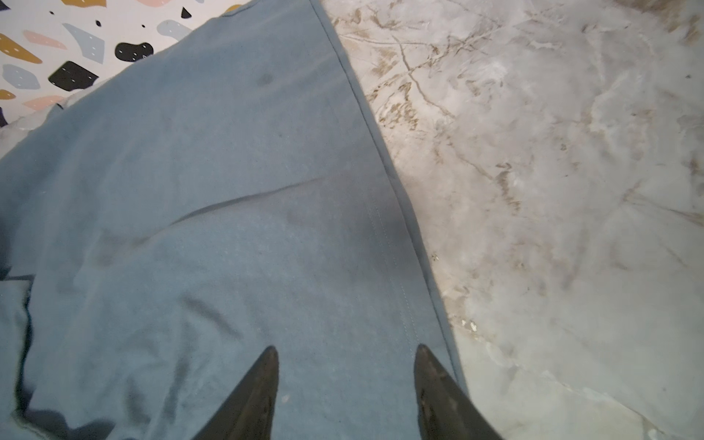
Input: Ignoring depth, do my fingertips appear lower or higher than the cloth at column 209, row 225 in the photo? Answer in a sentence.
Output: In the photo, the fingertips appear lower than the cloth at column 209, row 225.
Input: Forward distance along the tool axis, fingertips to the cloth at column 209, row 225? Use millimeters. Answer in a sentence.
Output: For the fingertips to be even with the cloth at column 209, row 225, the arm must advance 137 millimeters.
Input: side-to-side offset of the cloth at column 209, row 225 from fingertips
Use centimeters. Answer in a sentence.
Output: The lateral shift required before the jaws line up with the cloth at column 209, row 225 is 12.3 centimeters left.
